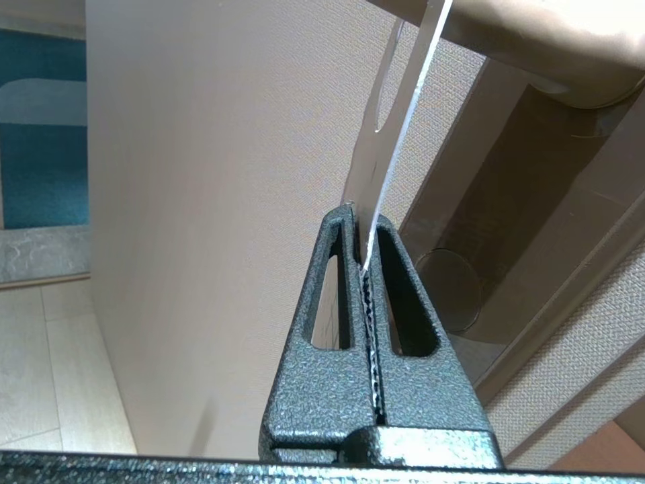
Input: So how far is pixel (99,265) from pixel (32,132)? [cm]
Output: 99 centimetres
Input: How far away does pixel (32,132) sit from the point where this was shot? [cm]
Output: 165 centimetres
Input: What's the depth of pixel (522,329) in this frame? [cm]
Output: 16 centimetres
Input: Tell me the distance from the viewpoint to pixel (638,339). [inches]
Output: 6 inches
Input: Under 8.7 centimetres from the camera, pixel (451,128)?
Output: nope
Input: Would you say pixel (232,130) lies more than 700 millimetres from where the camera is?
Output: nope
